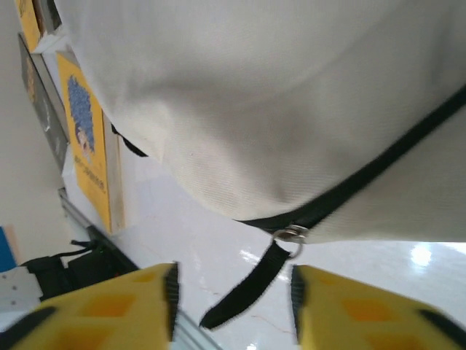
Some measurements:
If every pixel's y were replaced by height minus y, which side would the yellow book @ (x=84, y=116) land on, left or right? -> left
Is the black strap @ (x=266, y=269)'s pixel column index in the image higher than the yellow book @ (x=84, y=116)'s? -> yes
For a loop over y counting up from 0 in top-left-origin pixel coordinates, which is reached first, the yellow book @ (x=84, y=116) or the black strap @ (x=266, y=269)? -> the yellow book
Would the lens need a shorter focus distance for the yellow book @ (x=84, y=116) than for the black strap @ (x=266, y=269)? -> no
